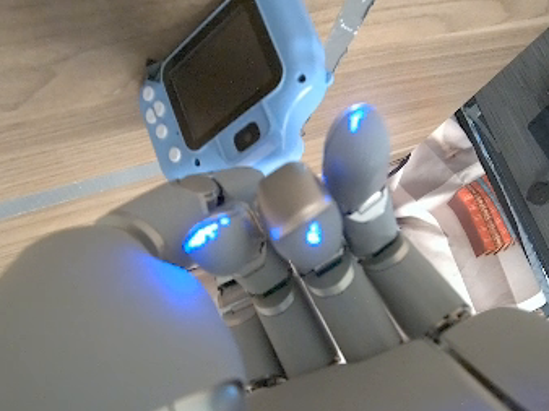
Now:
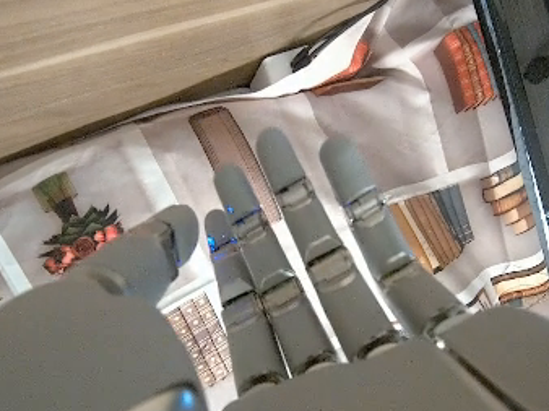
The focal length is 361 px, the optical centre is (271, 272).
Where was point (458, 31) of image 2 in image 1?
[469, 186]
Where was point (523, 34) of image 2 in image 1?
[519, 163]
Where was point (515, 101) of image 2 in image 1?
[522, 221]
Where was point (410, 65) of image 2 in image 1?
[425, 214]
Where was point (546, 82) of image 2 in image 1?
out of view
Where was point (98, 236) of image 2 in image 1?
hidden
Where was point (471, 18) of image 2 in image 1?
[480, 173]
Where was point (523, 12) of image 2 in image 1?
[516, 146]
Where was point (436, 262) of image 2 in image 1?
out of view
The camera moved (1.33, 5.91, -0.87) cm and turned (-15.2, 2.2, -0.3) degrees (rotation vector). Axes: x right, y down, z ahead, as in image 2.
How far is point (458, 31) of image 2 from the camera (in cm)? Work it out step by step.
Match in image 1: (469, 186)
Lens distortion: small, but non-square pixels can throw off triangulation
Estimated depth ~ 53.5 cm
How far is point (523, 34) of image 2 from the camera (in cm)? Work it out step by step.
Match in image 1: (519, 163)
Lens distortion: small, but non-square pixels can throw off triangulation
Estimated depth ~ 179.4 cm
